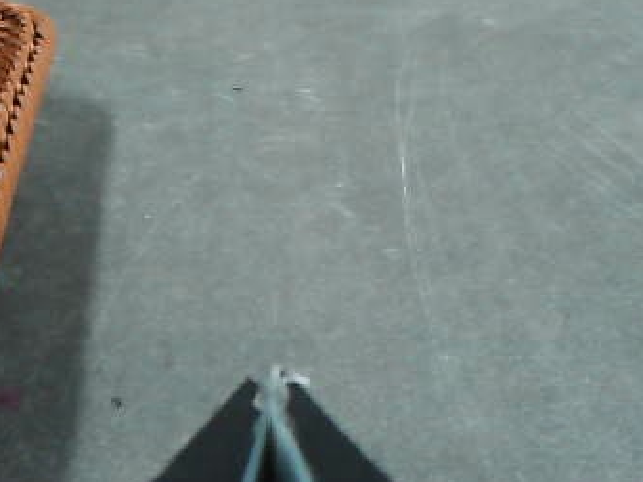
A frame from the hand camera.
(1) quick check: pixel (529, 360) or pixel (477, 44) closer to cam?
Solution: pixel (529, 360)
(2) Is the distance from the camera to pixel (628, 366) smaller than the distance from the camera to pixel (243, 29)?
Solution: yes
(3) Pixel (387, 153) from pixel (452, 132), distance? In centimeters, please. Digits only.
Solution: 5
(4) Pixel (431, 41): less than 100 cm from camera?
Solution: yes
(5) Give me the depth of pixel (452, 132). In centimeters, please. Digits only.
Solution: 47
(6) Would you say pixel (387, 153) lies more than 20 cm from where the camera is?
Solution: yes
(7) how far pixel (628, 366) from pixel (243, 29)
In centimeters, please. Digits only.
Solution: 34
